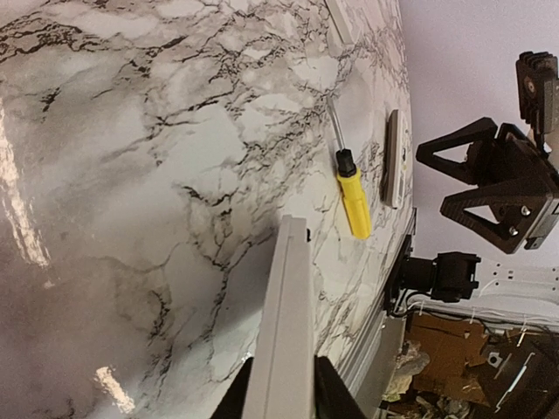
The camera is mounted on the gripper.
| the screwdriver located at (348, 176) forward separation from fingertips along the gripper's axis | 15.0 cm |
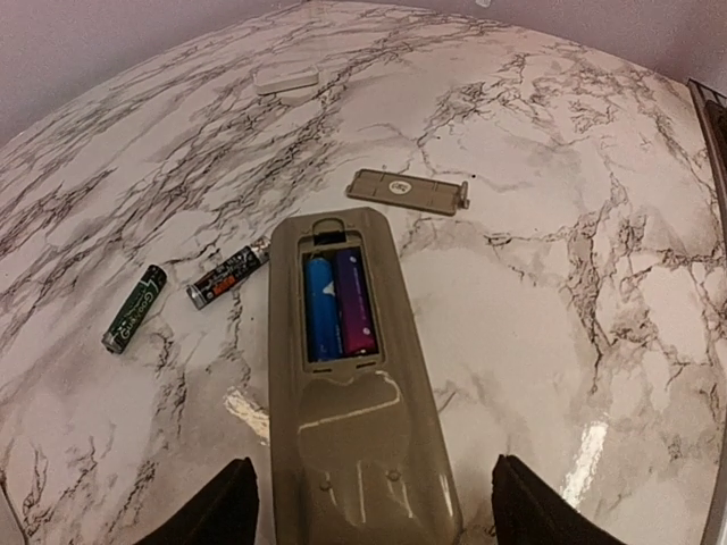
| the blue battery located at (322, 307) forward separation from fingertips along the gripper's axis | 4.5 cm |
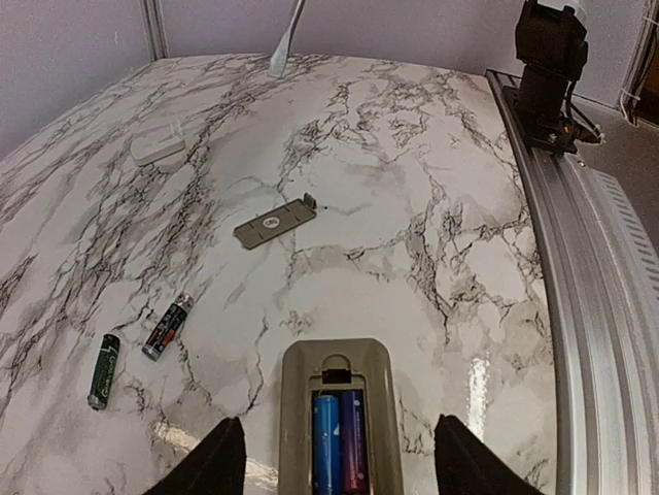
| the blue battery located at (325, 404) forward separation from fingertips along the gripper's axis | 3.1 cm |
